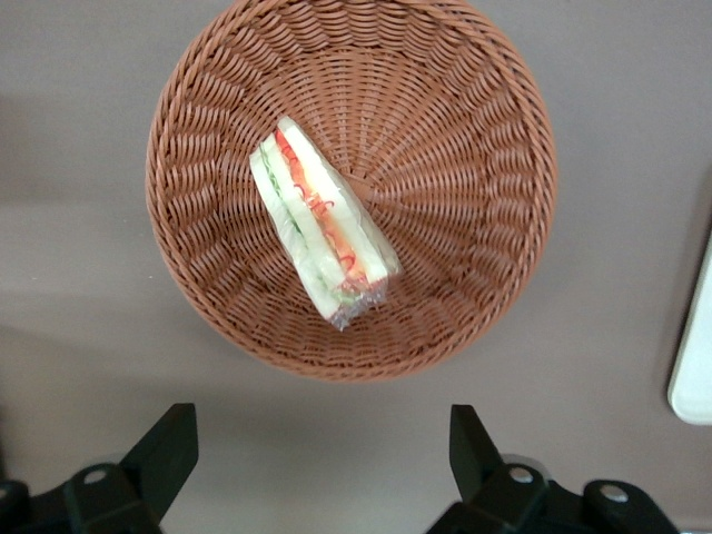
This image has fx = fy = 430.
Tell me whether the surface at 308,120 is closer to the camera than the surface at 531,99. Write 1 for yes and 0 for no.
0
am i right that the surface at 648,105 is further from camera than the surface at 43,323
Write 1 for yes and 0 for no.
0
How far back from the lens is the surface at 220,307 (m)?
approx. 0.341m
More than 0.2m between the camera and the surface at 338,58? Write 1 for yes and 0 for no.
1
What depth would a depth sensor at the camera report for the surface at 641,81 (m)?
approx. 0.337m
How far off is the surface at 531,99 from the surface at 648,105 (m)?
approx. 0.130m
